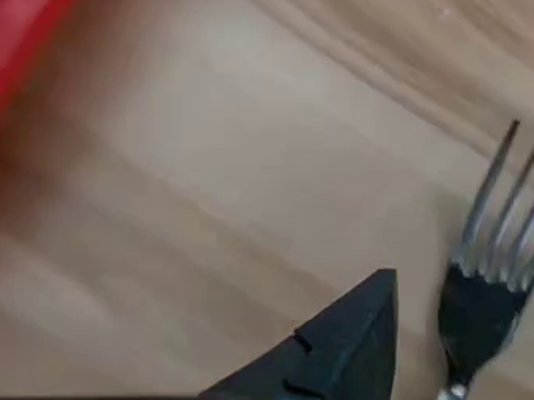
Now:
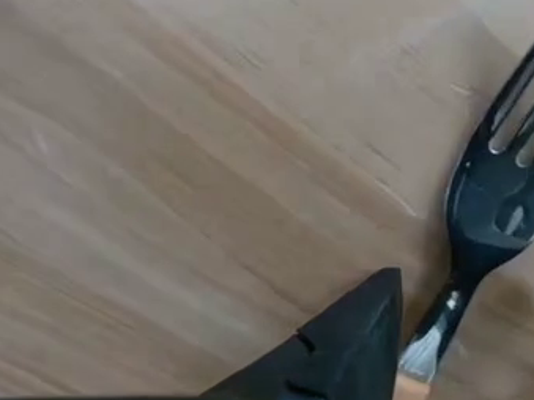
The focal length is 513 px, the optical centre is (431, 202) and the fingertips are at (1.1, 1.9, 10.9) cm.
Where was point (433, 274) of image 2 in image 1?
[435, 375]
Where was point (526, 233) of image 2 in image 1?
[504, 334]
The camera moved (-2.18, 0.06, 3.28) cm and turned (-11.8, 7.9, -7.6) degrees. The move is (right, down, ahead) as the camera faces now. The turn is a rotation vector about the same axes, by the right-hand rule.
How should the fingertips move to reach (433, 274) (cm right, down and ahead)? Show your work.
Match in image 1: (435, 375)
Lens distortion: small
Corrected for the turn = (435, 375) rotated by (11.8, -7.9, 7.6) degrees = (350, 259)
Disparity in x = 350 - 433 = -83 px
Pixels from centre = 350 - 431 = -81 px
Depth = (focal length × move right - pixels from centre × move ahead) / disparity = (513 × (-2.18) - (-81) × 3.28) / (-83) = (-1118.34 - (-265.68)) / (-83) = -852.66 / (-83) = 10.3 cm
Right of the camera = (x - centre x) × depth / focal length = (433 - 431) × 10.3 / 513 = 0.0 cm
Down from the camera = (y - centre y) × depth / focal length = (274 - 202) × 10.3 / 513 = 1.4 cm
Offset = (right, down, depth) - fingertips = (0.0, 1.4, 10.3) - (1.1, 1.9, 10.9) = (-1.1, -0.5, -0.6) cm
Would closing now pinch that exact spot? yes
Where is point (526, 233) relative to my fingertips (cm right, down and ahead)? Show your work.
Match in image 1: (504, 334)
Lens distortion: small
Corrected for the turn = (504, 334) rotated by (11.8, -7.9, 7.6) degrees = (421, 229)
Disparity in x = 421 - 526 = -105 px
Pixels from centre = 421 - 431 = -10 px
Depth = (focal length × move right - pixels from centre × move ahead) / disparity = (513 × (-2.18) - (-10) × 3.28) / (-105) = (-1118.34 - (-32.8)) / (-105) = -1085.54 / (-105) = 10.3 cm
Right of the camera = (x - centre x) × depth / focal length = (526 - 431) × 10.3 / 513 = 1.9 cm
Down from the camera = (y - centre y) × depth / focal length = (233 - 202) × 10.3 / 513 = 0.6 cm
Offset = (right, down, depth) - fingertips = (1.9, 0.6, 10.3) - (1.1, 1.9, 10.9) = (0.8, -1.3, -0.6) cm
Would closing now pinch that exact spot? maybe
